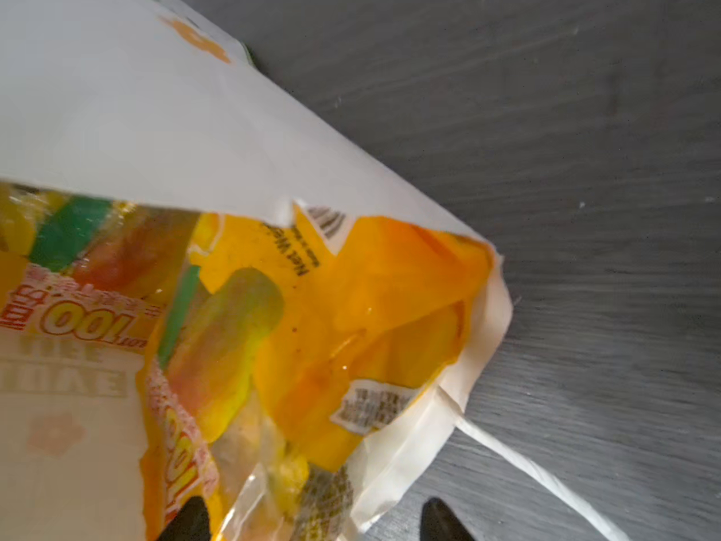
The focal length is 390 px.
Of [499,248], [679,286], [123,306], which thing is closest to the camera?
[679,286]

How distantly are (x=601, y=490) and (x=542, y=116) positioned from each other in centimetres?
13.3

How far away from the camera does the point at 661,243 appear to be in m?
0.14

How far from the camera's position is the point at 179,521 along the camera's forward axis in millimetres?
76

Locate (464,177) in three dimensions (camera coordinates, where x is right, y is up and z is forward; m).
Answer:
(0.045, 0.038, 0.181)

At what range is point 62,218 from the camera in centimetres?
17.1

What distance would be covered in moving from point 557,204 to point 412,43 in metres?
0.10

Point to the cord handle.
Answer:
(571, 498)

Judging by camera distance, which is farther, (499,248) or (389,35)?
(389,35)

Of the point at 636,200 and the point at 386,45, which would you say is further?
the point at 386,45

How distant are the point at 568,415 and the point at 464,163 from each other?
4.12 inches

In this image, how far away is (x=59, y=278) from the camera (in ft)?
0.59

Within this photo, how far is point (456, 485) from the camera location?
170 millimetres

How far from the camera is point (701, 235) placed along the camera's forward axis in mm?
137

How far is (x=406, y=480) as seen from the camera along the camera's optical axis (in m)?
0.16

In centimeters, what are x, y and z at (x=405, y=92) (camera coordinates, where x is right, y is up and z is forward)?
(2.1, 8.2, 20.1)

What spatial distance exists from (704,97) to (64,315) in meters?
0.28

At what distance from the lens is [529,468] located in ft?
0.51
